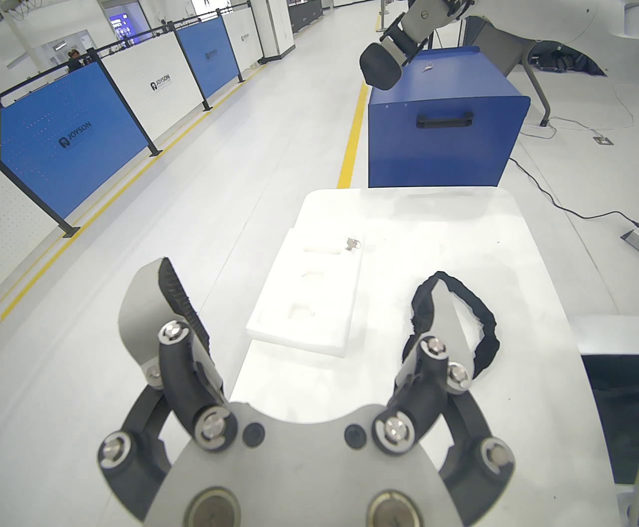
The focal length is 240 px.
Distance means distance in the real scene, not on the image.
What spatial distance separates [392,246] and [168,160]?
3.085m

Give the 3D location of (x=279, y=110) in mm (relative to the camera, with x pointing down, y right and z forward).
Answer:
(-2059, -341, 3065)

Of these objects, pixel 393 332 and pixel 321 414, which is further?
pixel 393 332

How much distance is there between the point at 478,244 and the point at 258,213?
1493 mm

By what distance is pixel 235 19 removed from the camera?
4.053 m

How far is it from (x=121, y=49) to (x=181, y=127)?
1116mm

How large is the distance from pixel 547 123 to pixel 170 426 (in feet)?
11.397

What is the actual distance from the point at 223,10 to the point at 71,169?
4.266 metres

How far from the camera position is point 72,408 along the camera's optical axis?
112.0 cm

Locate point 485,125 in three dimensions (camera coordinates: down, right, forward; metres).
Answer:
(-0.380, 0.481, 0.606)

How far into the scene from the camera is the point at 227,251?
159.4cm

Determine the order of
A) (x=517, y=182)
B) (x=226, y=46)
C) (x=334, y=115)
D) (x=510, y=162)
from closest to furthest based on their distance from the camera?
(x=517, y=182)
(x=510, y=162)
(x=334, y=115)
(x=226, y=46)

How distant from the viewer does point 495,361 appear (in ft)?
1.287

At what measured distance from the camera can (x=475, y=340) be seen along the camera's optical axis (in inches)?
16.57

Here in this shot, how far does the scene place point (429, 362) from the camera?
7.7 centimetres

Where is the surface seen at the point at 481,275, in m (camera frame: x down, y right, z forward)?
(0.016, 0.380, 0.502)

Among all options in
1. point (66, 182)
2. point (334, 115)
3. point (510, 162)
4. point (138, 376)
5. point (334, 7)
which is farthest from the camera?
point (334, 7)

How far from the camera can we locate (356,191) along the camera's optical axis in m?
0.767

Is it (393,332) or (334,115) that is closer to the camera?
(393,332)

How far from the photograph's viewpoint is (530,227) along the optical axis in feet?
4.270

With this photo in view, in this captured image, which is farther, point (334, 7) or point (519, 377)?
point (334, 7)

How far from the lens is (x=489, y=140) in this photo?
62.9cm

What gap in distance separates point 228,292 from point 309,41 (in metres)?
6.956
